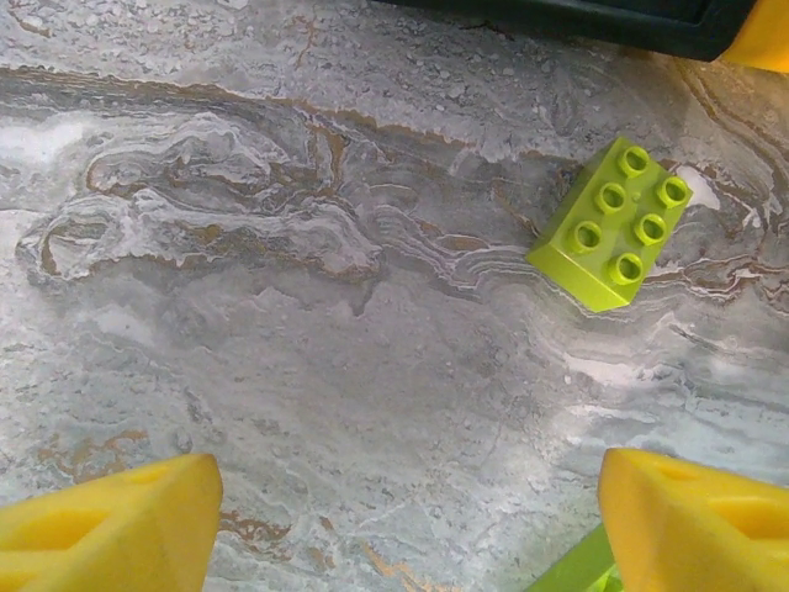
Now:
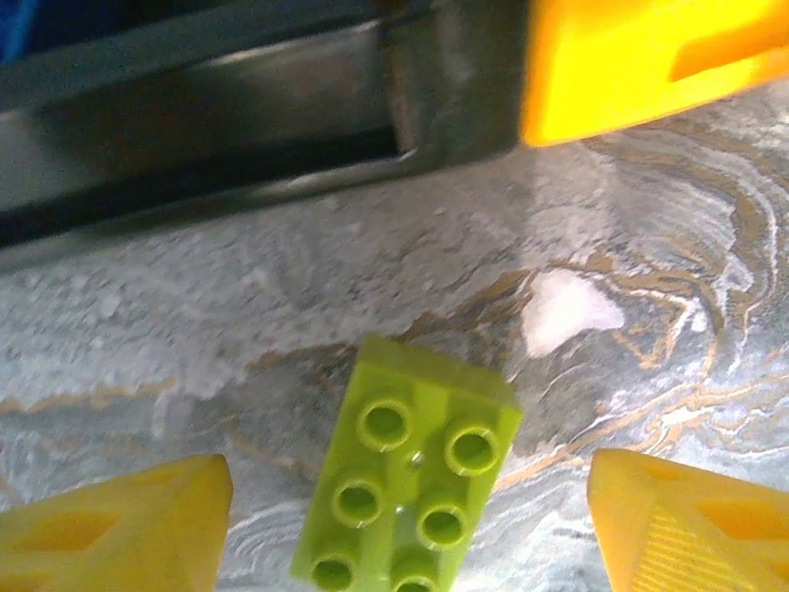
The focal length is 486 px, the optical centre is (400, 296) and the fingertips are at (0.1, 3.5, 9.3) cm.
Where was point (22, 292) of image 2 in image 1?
[410, 67]
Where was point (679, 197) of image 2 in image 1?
[749, 156]
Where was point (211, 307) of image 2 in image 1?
[511, 115]
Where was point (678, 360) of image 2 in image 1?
[746, 239]
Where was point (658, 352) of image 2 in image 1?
[736, 230]
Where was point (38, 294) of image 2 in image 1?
[418, 71]
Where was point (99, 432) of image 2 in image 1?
[415, 157]
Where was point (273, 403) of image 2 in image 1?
[526, 180]
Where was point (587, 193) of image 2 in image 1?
[707, 136]
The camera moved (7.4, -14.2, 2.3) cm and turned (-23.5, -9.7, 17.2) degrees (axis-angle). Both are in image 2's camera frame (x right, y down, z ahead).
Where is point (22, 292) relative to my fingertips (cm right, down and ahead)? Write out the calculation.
Same point in image 1: (410, 67)
Lens distortion: small
With the camera's turn undone = (410, 67) rotated by (23.5, 9.7, -17.2) degrees = (380, -261)
Shift in y = -261 - 292 = -553 px
Pixels from centre = -261 - 296 = -557 px
Depth = (focal length · move down - pixels from centre · move ahead) / shift = (486 · (-14.2) - (-557) · 2.3) / (-553) = (-6901.2 - (-1281.1)) / (-553) = -5620.1 / (-553) = 10.2 cm
Right of the camera ≈ -8.1 cm
Down from the camera ≈ -0.1 cm
From the fingertips = (right, down, depth) - fingertips = (-8.1, -0.1, 10.2) - (0.1, 3.5, 9.3) = (-8.2, -3.6, 0.9) cm
Between the fingers? no
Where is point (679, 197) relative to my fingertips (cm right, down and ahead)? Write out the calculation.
Same point in image 1: (749, 156)
Lens distortion: small
With the camera's turn undone = (749, 156) rotated by (23.5, 9.7, -17.2) degrees = (921, -349)
Shift in y = -349 - 197 = -546 px
Pixels from centre = -349 - 296 = -645 px
Depth = (focal length · move down - pixels from centre · move ahead) / shift = (486 · (-14.2) - (-645) · 2.3) / (-546) = (-6901.2 - (-1483.5)) / (-546) = -5417.7 / (-546) = 9.9 cm
Right of the camera = (x - centre x) · depth / focal length = (679 - 400) · 9.9 / 486 = 5.7 cm
Down from the camera = (y - centre y) · depth / focal length = (197 - 296) · 9.9 / 486 = -2.0 cm
From the fingertips = (right, down, depth) - fingertips = (5.7, -2.0, 9.9) - (0.1, 3.5, 9.3) = (5.6, -5.5, 0.6) cm
Between the fingers? no
